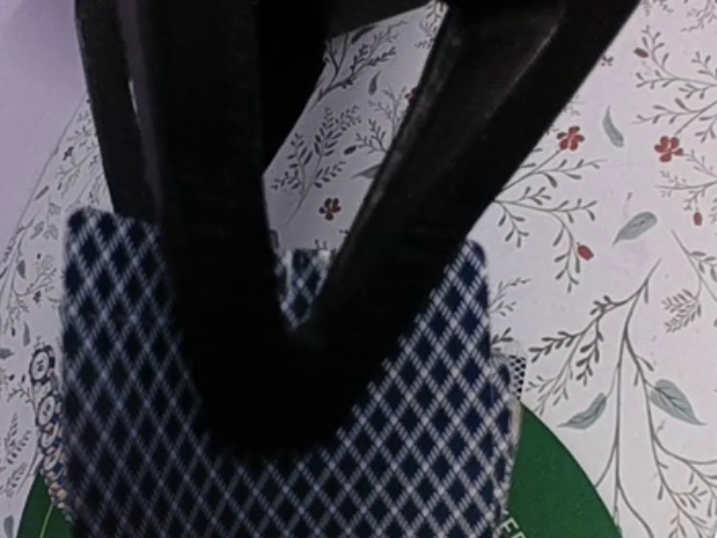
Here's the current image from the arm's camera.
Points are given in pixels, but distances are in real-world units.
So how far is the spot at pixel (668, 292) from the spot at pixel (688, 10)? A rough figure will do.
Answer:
About 8 inches.
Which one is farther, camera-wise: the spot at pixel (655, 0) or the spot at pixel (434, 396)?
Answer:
The spot at pixel (655, 0).
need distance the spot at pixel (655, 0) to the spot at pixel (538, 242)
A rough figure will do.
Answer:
About 8 inches.
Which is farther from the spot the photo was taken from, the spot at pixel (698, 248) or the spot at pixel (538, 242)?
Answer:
The spot at pixel (538, 242).
